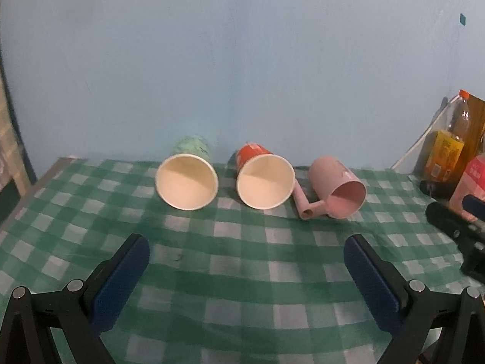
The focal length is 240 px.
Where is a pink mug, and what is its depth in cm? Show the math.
Position in the image: (324, 178)
Endpoints: (304, 219), (350, 170)
Span in the image = sqrt((350 - 304)^2 + (219 - 170)^2) = 67 px
Real span ≈ 10.5 cm
Distance = focal length * real span / span in the image = 240 * 10.5 / 67 = 37.6 cm
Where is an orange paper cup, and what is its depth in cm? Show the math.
Position in the image: (266, 177)
Endpoints: (238, 176), (294, 175)
Span in the image = sqrt((294 - 238)^2 + (176 - 175)^2) = 56 px
Real span ≈ 9.3 cm
Distance = focal length * real span / span in the image = 240 * 9.3 / 56 = 39.9 cm
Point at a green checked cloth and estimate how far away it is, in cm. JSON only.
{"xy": [245, 308], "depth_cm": 21.4}
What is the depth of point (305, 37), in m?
0.363
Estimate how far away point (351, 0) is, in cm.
32.4
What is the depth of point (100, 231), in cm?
26.9
